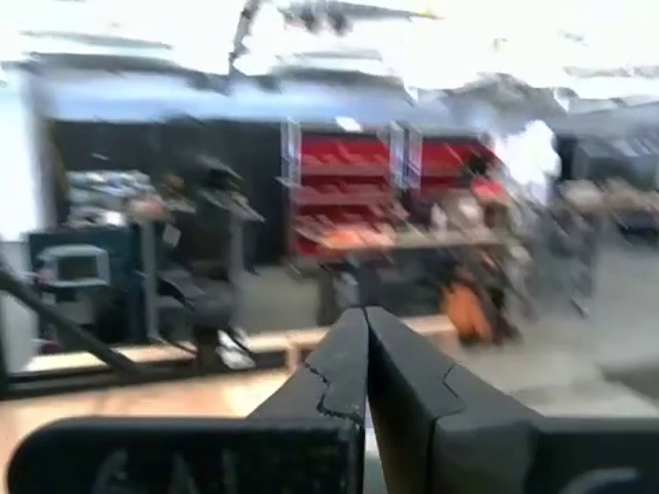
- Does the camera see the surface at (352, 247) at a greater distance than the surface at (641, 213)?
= No.
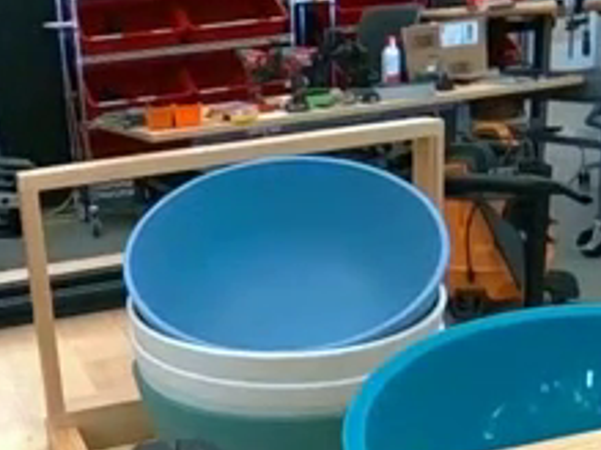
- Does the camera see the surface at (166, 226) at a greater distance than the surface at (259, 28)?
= No.
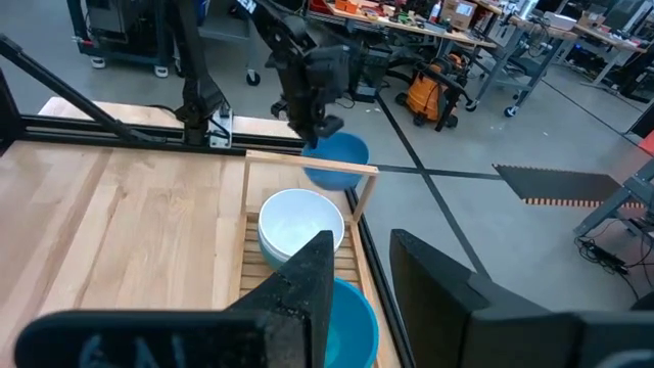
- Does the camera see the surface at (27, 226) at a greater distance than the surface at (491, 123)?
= No.
